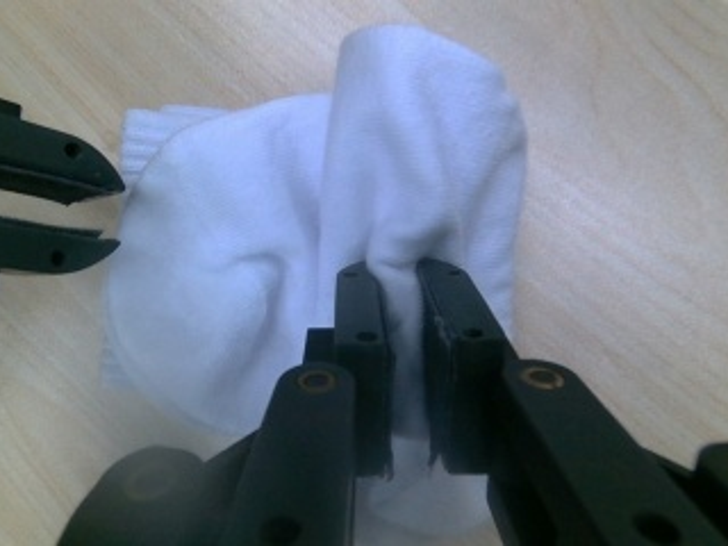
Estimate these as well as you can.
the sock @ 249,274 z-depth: 96 millimeters
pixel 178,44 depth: 138 millimeters
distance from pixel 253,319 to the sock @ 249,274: 9 millimeters
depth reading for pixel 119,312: 98 millimeters
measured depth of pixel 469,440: 75 millimeters
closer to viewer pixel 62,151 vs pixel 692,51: pixel 62,151
